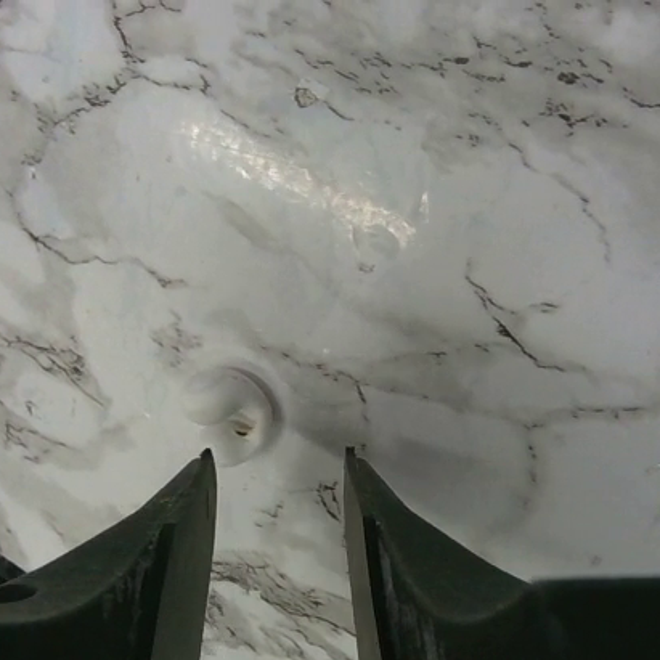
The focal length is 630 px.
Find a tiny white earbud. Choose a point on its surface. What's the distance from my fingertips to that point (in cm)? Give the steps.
Where the fingertips would meet: at (278, 472), depth ≈ 14.9 cm
Tiny white earbud: at (227, 400), depth ≈ 17.5 cm
Ahead = object depth - fingertip depth = 17.5 - 14.9 = 2.6 cm
Right of the fingertips ≈ -1.5 cm
Down from the fingertips ≈ -1.6 cm
Distance = sqrt(ahead^2 + right^2 + down^2) = sqrt(2.6^2 + (-1.5)^2 + (-1.6)^2) = 3.4 cm
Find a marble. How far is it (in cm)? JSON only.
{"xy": [498, 236], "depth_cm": 12.8}
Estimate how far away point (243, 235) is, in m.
0.151
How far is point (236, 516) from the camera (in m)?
0.193
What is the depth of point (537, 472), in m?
0.146
